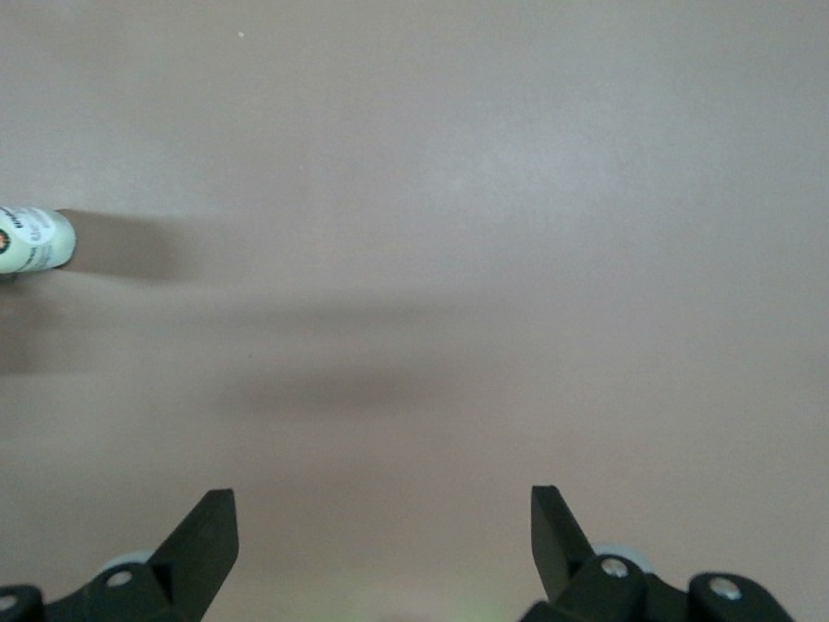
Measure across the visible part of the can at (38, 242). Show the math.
Actual size ~ 7.1 cm
Edges: (38, 207), (38, 271)
Size in pixels = 271 - 207 = 64 px
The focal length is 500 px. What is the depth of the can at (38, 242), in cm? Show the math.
Distance = focal length * actual size / size in pixels = 500 * 7.1 / 64 = 55.5 cm
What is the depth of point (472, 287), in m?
0.591
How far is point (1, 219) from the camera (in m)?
0.498
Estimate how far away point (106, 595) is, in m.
0.098
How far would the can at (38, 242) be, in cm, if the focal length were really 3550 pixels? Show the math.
Distance = focal length * actual size / size in pixels = 3550 * 7.1 / 64 = 393.8 cm
